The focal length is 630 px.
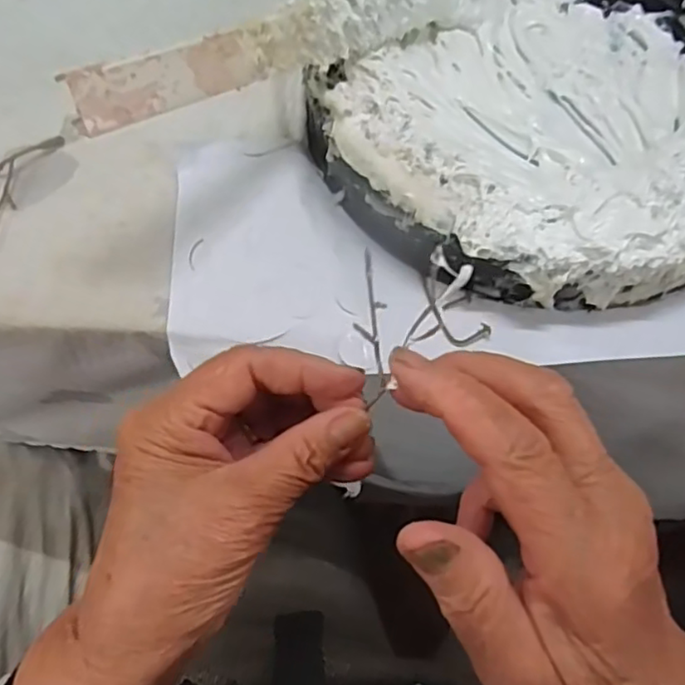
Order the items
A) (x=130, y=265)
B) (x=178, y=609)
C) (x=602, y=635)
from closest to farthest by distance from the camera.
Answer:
(x=602, y=635) → (x=178, y=609) → (x=130, y=265)

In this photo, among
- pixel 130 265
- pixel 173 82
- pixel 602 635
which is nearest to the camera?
pixel 602 635

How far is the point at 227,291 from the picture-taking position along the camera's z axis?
1.116 ft

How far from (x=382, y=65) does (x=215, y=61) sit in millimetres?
99

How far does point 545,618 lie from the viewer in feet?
0.58

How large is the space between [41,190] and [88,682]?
0.892 feet

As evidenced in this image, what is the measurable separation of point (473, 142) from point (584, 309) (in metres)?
0.10

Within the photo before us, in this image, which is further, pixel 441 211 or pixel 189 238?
pixel 189 238

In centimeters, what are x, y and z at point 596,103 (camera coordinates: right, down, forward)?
(14.4, -13.5, 35.1)

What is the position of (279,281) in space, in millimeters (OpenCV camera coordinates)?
(-33, -32, 338)

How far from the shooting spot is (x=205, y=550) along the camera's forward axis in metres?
0.21

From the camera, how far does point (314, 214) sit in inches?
13.79

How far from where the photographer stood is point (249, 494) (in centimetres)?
22.2

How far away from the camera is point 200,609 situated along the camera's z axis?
0.22 metres

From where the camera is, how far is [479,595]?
17.2 cm

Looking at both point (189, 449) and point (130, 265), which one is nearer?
point (189, 449)

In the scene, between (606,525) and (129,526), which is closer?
(606,525)

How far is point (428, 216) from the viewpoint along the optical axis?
0.31 metres

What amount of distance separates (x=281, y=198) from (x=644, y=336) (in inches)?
8.17

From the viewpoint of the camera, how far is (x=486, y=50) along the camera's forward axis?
0.37 meters

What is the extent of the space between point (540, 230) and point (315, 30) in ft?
0.49

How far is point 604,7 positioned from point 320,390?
1.038 feet

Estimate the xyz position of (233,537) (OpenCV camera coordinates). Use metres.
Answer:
(-0.037, 0.066, 0.216)
